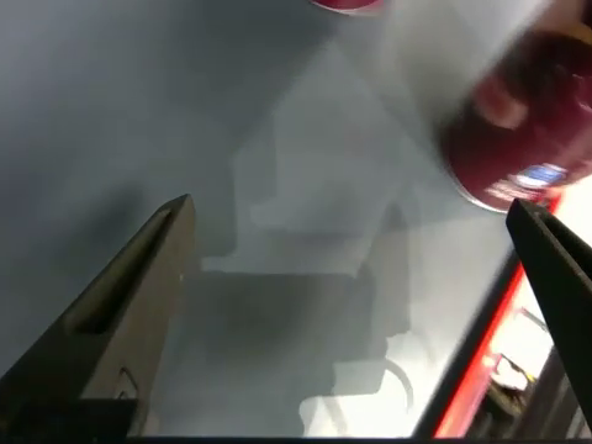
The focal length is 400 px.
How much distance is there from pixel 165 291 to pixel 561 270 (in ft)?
0.325

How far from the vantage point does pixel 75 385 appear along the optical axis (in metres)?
0.068

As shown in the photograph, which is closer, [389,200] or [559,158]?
[559,158]

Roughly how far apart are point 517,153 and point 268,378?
5.25 inches

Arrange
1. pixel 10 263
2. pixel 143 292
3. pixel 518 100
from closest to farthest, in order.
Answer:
1. pixel 143 292
2. pixel 518 100
3. pixel 10 263

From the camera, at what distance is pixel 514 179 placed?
16.4 cm

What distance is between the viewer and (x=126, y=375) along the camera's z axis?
83 mm

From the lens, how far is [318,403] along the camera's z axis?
0.164 meters

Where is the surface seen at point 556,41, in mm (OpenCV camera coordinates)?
(79, -55, 118)

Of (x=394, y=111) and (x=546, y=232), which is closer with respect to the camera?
(x=546, y=232)

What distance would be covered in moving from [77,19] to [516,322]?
0.850 feet

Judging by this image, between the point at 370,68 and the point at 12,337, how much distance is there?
0.200m

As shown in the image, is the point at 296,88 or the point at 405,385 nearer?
the point at 405,385

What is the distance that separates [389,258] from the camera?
182mm

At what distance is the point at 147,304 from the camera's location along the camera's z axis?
0.093 m

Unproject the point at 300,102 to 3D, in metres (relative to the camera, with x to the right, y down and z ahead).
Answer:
(0.002, -0.059, 0.202)

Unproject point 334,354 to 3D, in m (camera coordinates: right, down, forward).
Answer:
(0.016, 0.056, 0.170)

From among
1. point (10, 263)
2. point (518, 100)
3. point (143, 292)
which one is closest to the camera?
point (143, 292)

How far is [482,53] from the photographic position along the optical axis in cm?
21.6

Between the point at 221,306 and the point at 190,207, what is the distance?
0.062 m

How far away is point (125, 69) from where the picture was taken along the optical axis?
20.2cm

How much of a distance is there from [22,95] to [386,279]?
0.187 meters

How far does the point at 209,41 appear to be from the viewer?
20.9cm
